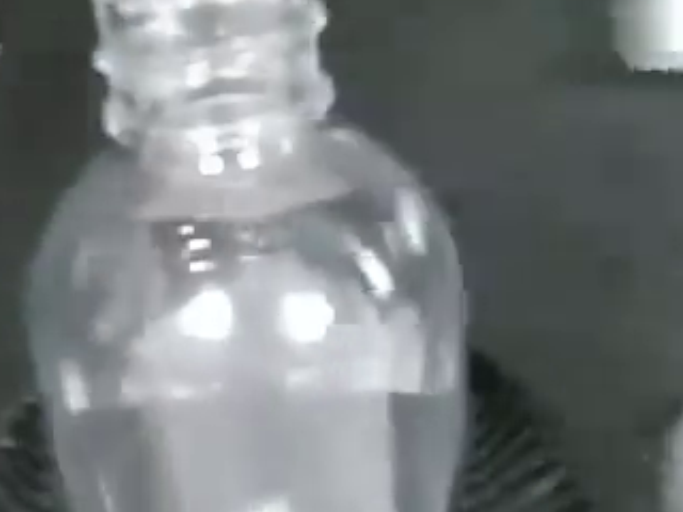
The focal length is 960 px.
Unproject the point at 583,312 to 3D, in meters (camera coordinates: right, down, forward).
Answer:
(0.033, 0.008, 0.129)

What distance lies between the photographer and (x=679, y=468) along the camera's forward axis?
5.58 inches

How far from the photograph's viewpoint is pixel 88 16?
0.370ft

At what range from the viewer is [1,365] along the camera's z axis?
0.132 meters

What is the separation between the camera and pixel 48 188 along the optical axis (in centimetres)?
12.2

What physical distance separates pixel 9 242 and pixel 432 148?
0.056 m

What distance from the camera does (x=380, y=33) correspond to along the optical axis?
11.2 cm

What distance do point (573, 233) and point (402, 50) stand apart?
3.3 cm

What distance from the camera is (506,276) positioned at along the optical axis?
12.7cm

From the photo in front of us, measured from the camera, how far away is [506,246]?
12.5cm

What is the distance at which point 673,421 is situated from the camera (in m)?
0.138

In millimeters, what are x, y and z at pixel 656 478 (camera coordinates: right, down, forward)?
(47, 33, 143)

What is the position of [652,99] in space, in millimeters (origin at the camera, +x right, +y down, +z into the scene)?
(38, -19, 117)

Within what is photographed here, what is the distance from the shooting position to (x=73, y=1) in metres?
0.112
